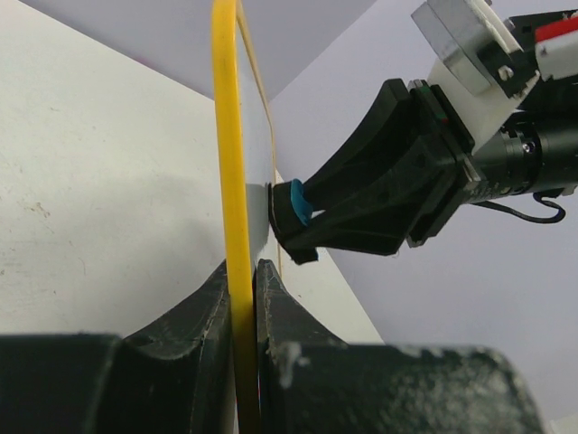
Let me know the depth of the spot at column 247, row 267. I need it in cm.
10.3cm
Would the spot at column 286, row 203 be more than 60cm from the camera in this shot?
no
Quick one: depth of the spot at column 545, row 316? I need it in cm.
66.5cm
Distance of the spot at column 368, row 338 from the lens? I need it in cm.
70.1cm
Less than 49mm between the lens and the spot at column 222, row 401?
no
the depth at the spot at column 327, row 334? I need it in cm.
8.0cm
